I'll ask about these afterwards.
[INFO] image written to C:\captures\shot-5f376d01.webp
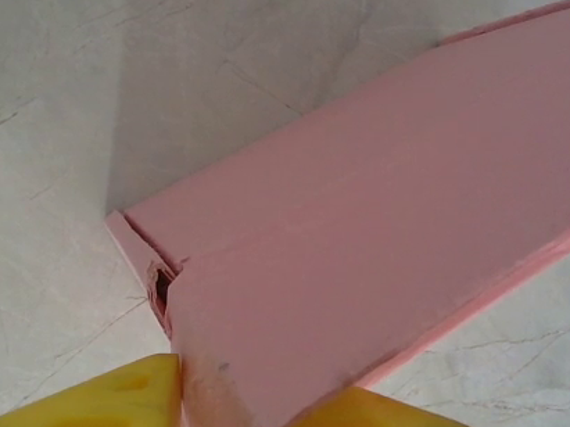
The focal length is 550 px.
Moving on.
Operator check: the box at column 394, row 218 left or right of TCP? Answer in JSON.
{"value": "right"}
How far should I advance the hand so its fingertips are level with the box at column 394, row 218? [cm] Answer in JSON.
{"value_cm": 1.7}
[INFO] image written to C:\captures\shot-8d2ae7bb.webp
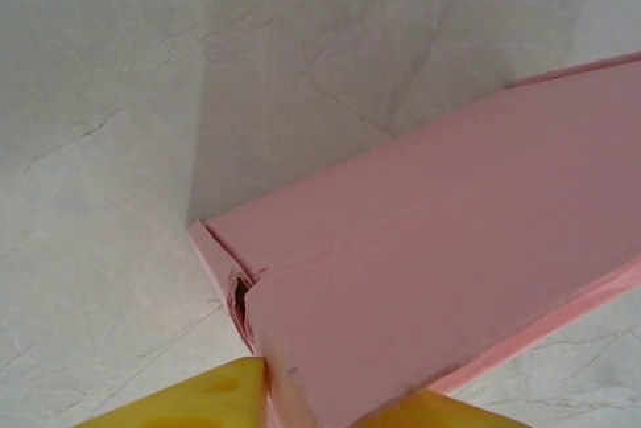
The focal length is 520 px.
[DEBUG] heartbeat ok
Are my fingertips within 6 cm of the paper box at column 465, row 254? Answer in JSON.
{"value": true}
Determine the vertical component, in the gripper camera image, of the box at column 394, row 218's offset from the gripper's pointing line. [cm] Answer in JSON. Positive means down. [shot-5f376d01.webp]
{"down_cm": -2.3}
